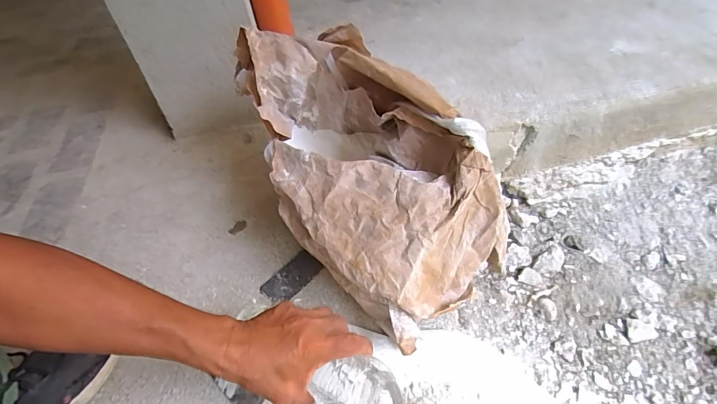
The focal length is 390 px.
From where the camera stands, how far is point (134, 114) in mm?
1112

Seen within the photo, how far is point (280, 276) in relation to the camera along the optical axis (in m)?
0.671

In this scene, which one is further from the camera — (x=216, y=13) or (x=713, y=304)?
(x=713, y=304)

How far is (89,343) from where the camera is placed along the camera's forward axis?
34.2 cm

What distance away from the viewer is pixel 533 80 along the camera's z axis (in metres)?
1.052

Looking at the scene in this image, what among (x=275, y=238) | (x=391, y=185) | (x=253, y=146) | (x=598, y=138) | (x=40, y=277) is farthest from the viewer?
(x=598, y=138)

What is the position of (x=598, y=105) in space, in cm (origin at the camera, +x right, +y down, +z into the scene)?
(58.4, -23.5, 95.5)

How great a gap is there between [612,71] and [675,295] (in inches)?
24.07

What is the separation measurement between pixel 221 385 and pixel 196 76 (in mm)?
640

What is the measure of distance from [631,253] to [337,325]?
893mm

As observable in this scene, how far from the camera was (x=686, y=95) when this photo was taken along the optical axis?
3.393 feet

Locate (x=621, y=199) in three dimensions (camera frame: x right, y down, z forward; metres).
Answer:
(0.743, -0.007, 1.106)

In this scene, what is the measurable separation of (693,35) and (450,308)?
52.57 inches

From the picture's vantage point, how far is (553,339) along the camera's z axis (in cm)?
82.5

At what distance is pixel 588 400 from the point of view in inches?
28.78

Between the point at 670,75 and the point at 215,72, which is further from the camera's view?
the point at 670,75

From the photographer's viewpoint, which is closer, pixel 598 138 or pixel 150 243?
pixel 150 243

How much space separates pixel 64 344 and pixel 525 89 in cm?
106.7

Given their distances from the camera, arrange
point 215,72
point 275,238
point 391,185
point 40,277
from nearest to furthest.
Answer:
point 40,277 < point 391,185 < point 275,238 < point 215,72

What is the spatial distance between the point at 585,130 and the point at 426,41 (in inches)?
22.06

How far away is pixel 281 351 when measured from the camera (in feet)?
1.250

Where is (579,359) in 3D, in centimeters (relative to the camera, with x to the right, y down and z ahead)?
(44.5, 31.8, 79.0)

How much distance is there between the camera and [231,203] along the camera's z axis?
0.796 m
